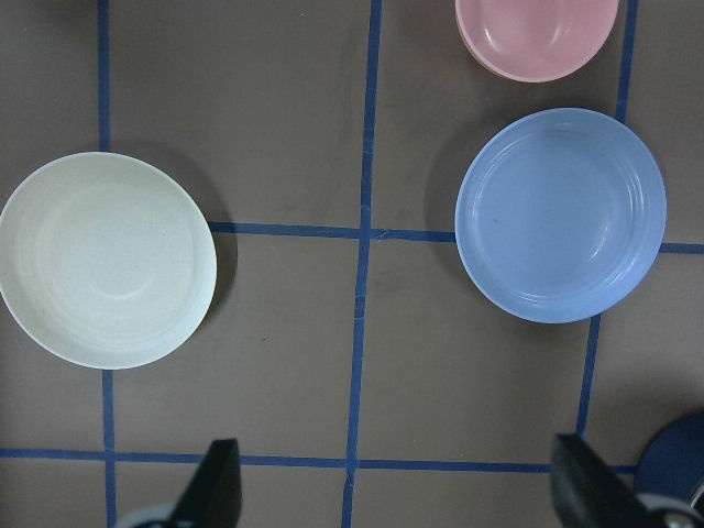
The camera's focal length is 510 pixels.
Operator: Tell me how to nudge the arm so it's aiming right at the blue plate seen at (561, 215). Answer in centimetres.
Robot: right by 18.7 / up by 6.8
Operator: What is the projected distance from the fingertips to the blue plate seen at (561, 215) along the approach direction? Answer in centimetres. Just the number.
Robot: 34.5
